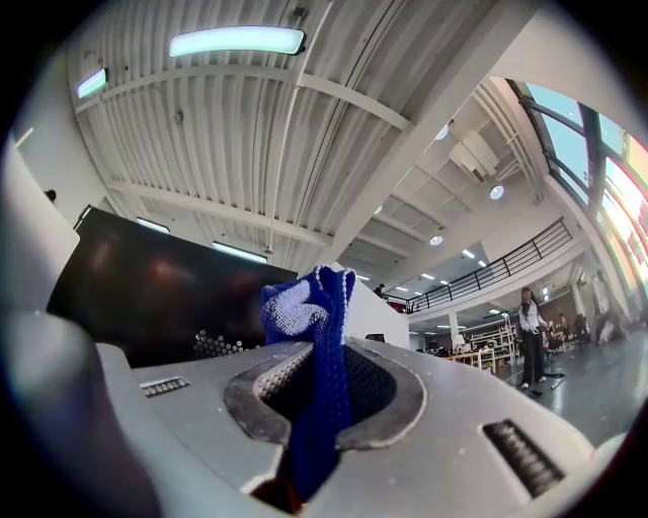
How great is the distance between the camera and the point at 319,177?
1.761 metres

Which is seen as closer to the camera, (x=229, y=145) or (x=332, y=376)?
(x=332, y=376)

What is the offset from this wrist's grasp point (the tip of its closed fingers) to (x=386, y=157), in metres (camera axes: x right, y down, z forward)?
(0.614, -1.157, 1.271)

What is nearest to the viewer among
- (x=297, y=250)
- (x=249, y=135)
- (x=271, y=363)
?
(x=271, y=363)

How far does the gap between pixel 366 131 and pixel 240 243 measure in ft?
10.529

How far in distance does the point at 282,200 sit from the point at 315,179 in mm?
629

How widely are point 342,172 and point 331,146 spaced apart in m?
0.342

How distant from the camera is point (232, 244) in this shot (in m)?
3.249

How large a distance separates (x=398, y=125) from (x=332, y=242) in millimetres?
1916

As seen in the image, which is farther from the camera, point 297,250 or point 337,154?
point 297,250

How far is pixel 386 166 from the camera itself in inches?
53.72

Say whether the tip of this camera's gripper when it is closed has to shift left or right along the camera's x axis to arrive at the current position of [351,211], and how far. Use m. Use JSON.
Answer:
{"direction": "right", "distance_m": 0.329}

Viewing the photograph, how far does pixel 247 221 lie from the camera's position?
2276mm

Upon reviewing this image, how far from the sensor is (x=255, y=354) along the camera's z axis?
0.069 metres

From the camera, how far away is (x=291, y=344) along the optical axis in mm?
84

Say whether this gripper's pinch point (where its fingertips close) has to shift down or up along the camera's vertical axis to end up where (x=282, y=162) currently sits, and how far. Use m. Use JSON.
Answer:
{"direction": "up", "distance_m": 1.250}

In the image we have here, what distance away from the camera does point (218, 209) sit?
2153 millimetres

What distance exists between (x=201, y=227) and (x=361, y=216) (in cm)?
337.0

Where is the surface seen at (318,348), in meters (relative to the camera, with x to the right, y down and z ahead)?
(-0.007, 0.055, 0.089)

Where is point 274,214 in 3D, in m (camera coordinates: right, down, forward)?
(-0.887, -0.767, 2.381)

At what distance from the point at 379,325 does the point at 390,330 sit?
53.5 cm

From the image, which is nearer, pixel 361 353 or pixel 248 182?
pixel 361 353

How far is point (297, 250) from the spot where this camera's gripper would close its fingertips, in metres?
3.153

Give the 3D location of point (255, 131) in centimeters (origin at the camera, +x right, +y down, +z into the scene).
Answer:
(-79.4, -142.0, 126.6)

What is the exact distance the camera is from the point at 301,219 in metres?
2.398

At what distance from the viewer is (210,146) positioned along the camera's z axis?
1.367 metres

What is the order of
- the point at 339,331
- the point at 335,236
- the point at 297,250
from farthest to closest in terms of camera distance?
1. the point at 297,250
2. the point at 335,236
3. the point at 339,331
